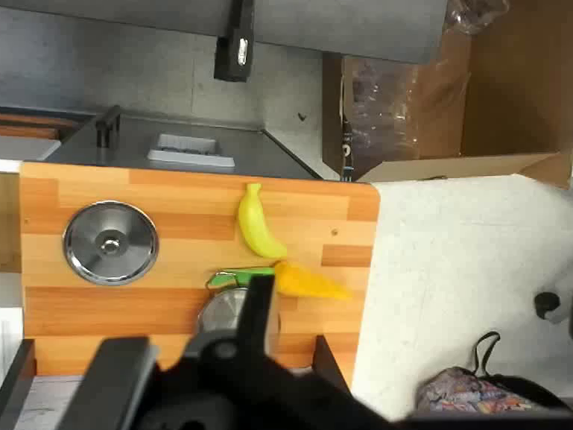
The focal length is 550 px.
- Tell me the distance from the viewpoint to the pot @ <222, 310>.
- Somewhere near 62.8 cm.
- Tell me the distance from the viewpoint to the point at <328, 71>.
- Somewhere near 107.7 cm.
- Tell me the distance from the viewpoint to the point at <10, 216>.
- Somewhere near 68.4 cm.
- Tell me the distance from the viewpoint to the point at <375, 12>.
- Somewhere near 59.2 cm.
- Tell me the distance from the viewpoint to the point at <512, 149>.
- Somewhere near 103.2 cm.
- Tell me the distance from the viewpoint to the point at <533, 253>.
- Somewhere near 134.8 cm.
